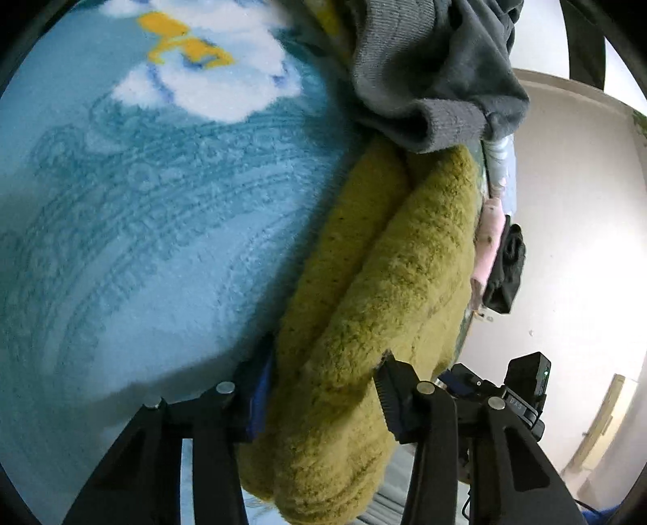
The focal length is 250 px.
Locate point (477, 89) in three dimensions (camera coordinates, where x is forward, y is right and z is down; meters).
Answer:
(0.176, 0.172, -0.207)

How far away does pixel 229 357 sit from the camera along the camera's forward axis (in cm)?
21.1

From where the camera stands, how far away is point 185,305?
0.175 m

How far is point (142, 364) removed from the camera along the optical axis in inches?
5.97

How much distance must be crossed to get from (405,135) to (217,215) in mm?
192

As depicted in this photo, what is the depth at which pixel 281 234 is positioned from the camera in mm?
227

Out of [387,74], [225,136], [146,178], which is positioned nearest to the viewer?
[146,178]

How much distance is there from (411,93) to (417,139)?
0.345ft

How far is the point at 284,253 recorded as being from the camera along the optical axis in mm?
234

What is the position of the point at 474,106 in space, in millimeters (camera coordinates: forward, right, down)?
(177, 158, -176)

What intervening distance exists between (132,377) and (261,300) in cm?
14.0

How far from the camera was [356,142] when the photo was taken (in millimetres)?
271

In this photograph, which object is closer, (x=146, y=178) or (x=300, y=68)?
(x=146, y=178)

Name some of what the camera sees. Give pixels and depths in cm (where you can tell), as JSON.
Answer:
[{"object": "blanket", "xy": [141, 222], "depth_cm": 13.7}, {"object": "olive-yellow sweater", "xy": [364, 291]}]

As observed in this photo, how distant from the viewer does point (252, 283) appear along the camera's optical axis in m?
0.216

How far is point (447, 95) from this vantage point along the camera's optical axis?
0.198 meters

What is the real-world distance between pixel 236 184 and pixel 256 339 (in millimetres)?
143

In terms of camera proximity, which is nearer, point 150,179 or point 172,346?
point 150,179
